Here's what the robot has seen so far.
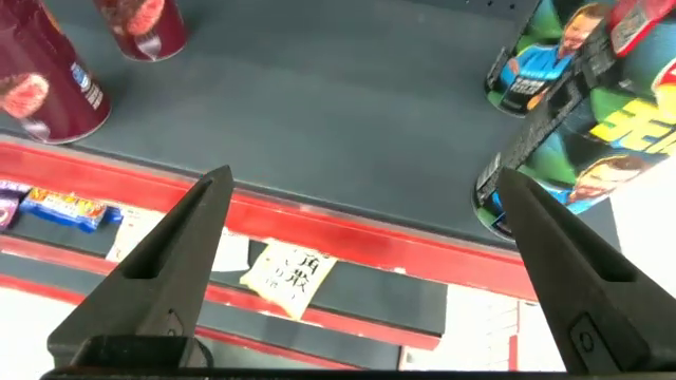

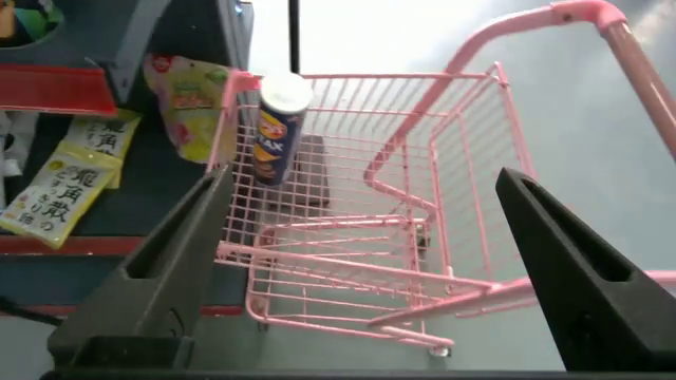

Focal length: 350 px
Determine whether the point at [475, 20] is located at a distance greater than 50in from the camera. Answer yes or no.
yes
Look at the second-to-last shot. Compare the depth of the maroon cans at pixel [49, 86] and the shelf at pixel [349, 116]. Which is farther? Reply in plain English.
The shelf is further away.
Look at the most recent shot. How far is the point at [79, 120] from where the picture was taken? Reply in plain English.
28.2in.
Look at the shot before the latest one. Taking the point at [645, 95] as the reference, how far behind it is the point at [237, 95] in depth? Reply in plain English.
It's 6.4in deeper.
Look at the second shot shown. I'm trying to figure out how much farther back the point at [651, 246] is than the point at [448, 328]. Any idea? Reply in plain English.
Approximately 9.9in.
